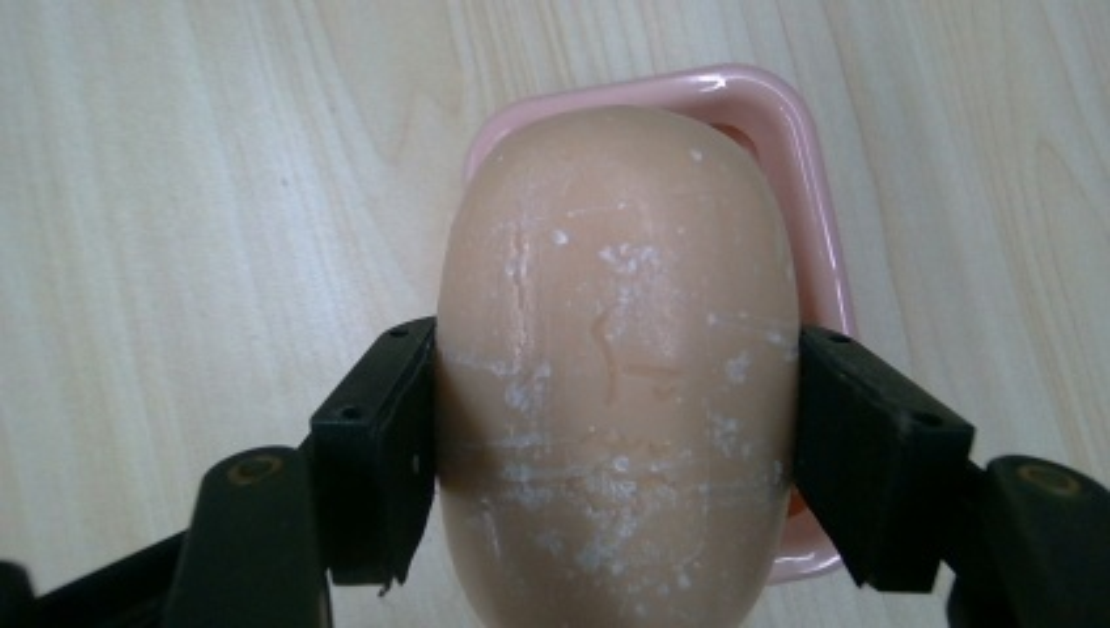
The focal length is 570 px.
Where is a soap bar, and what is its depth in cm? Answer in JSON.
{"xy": [616, 380], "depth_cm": 7.4}
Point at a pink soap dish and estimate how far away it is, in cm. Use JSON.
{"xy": [786, 124], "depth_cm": 13.5}
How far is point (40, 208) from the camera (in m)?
0.17
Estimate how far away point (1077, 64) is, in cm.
16.7
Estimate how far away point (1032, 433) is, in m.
0.17
